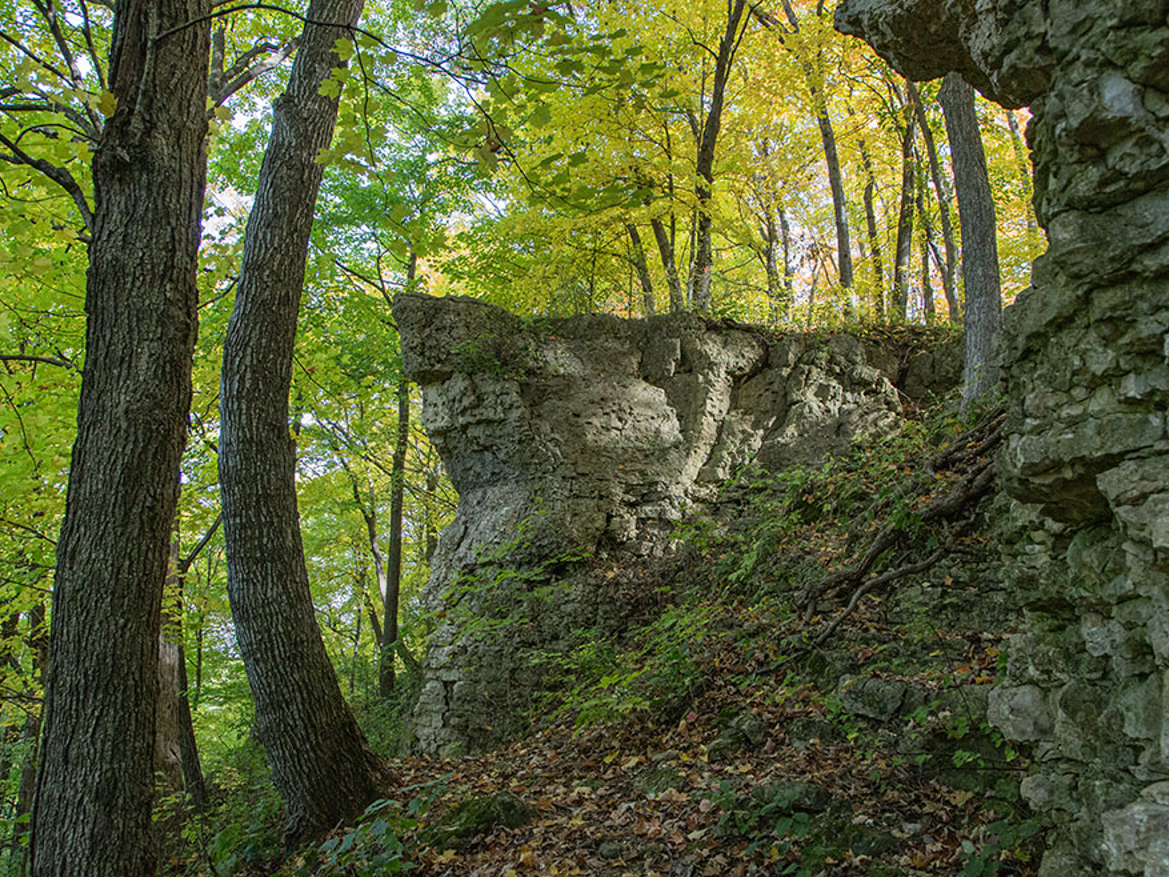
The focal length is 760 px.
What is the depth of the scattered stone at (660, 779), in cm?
523.4
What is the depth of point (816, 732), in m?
5.168
